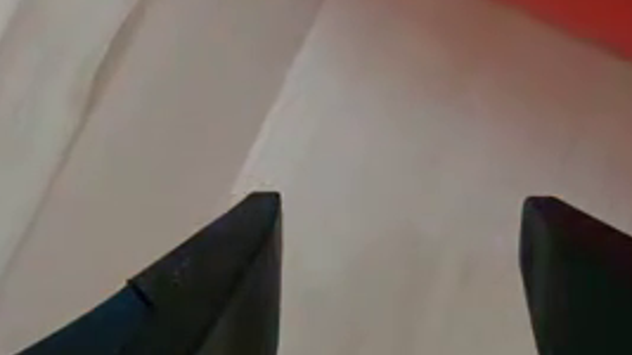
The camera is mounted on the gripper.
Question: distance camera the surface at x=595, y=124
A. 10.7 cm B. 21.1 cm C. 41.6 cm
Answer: B

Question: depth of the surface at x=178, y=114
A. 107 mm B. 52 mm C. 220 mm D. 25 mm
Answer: C

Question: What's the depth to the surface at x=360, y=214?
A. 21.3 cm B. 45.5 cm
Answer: A

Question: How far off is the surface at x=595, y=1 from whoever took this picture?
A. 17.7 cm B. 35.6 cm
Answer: A

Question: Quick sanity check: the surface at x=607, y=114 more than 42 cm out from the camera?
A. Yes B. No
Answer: B

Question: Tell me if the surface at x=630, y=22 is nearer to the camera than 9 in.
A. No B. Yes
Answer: B

